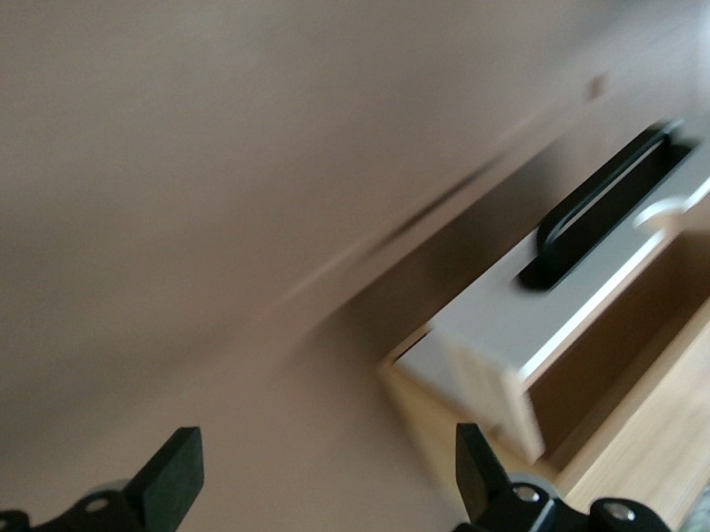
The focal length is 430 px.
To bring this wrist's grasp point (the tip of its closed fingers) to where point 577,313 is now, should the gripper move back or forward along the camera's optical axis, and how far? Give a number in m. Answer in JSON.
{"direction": "forward", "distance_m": 0.087}

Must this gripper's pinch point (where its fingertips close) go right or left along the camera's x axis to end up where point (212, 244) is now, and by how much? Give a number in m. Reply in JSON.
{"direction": "left", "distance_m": 0.095}

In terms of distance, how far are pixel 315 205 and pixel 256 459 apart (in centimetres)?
23.0

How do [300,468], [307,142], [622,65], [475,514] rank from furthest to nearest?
[622,65] > [300,468] > [307,142] > [475,514]

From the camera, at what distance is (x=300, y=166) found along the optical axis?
33.0 centimetres

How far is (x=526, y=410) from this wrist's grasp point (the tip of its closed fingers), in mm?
159

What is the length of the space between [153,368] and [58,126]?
0.554 feet

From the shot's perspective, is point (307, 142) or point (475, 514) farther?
point (307, 142)

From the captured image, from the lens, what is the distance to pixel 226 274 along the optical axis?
0.321 meters

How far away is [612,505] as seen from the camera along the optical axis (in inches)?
3.80

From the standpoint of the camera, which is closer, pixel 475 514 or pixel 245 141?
pixel 475 514

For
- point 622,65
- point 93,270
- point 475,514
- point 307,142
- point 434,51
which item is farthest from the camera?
point 622,65

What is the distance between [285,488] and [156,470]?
325mm

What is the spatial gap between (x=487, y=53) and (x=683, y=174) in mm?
198

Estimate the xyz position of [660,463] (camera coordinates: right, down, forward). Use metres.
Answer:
(0.247, 0.158, 0.348)

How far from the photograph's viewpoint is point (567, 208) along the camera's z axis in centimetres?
28.9

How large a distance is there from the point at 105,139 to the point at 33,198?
5.3cm

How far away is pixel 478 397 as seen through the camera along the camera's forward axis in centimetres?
31.2

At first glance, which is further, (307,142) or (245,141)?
(307,142)

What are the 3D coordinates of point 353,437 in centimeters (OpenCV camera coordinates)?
(-0.5, 17.0, 43.8)

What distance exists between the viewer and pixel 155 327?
304mm

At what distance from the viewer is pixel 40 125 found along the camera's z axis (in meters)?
0.240

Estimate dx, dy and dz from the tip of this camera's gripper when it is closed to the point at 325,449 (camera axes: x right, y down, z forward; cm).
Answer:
(-2.2, 11.4, 25.8)

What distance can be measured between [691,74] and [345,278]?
614 mm

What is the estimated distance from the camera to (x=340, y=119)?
33.8 cm

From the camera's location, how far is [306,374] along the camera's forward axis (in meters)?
0.386

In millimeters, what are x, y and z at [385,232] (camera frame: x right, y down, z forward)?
(24, -35, 391)
